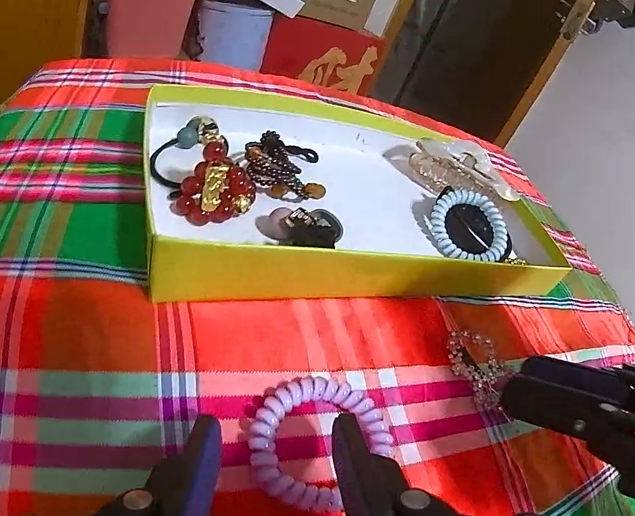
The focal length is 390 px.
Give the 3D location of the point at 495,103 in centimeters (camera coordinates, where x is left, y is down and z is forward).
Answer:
(-92.8, -83.0, 179.7)

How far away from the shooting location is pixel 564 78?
1569mm

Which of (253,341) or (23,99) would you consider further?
(23,99)

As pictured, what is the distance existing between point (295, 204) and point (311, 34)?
99.8 centimetres

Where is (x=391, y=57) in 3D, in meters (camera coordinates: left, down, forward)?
(-0.360, -0.958, 1.675)

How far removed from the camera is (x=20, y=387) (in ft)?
0.324

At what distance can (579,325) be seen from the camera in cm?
26.9

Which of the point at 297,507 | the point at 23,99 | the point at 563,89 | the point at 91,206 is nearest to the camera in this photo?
the point at 297,507

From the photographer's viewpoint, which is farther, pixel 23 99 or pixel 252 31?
pixel 252 31

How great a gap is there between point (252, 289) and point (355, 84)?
1228 millimetres

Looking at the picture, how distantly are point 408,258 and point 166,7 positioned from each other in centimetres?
82.5

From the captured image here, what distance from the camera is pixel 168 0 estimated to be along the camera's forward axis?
2.187 feet

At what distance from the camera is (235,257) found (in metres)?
0.140

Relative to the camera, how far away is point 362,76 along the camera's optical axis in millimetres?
1206

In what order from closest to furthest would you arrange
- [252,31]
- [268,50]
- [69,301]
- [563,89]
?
[69,301]
[252,31]
[268,50]
[563,89]

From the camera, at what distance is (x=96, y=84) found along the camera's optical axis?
0.879 feet

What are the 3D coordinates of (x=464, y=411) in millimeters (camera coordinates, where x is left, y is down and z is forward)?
(-70, 68, 163)

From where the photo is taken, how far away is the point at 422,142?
0.291m

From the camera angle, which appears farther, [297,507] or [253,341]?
[253,341]

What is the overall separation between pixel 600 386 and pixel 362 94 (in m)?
1.277

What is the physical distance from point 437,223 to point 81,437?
0.739 feet

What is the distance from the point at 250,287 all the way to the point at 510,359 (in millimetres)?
153

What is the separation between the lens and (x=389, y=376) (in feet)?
0.530
